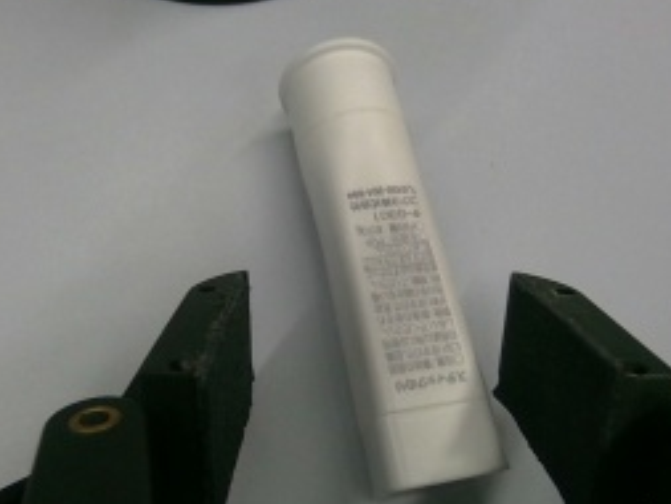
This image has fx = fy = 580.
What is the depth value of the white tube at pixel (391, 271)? Approx. 10.0 cm
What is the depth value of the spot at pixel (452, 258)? Approx. 12.9 cm
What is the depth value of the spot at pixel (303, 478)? Approx. 10.3 cm
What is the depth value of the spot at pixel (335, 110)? Approx. 11.6 cm
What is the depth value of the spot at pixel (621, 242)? Approx. 13.6 cm
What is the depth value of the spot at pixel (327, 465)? Approx. 10.5 cm
